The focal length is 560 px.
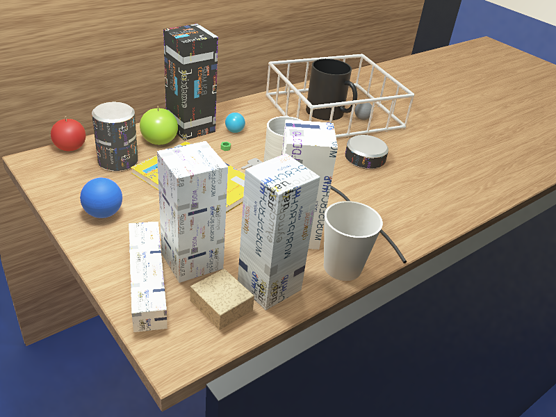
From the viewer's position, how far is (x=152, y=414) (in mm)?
1576

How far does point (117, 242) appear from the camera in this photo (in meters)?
0.883

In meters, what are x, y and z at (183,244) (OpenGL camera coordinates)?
(-0.133, -0.050, -0.785)

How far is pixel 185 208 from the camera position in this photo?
2.459 ft

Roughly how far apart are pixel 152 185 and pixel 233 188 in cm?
14.8

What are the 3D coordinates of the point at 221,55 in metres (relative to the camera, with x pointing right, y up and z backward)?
(-0.161, 0.435, -1.584)

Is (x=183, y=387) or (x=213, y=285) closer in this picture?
(x=183, y=387)

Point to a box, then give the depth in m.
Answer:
(222, 299), 0.767 m

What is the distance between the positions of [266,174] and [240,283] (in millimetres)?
179

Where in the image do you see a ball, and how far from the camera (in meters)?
[363,110], 1.263 meters

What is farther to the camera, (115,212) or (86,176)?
(86,176)

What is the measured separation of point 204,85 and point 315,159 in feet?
1.293

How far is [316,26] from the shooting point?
174.9 cm

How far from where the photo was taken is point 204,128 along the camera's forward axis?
1161 millimetres

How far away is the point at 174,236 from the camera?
0.785 metres

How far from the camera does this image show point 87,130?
1.450 m

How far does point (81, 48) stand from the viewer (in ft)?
4.343

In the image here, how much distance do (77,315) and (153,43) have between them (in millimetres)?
900

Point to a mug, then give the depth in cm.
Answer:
[329,87], 122.5 cm

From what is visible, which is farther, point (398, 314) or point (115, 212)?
point (115, 212)
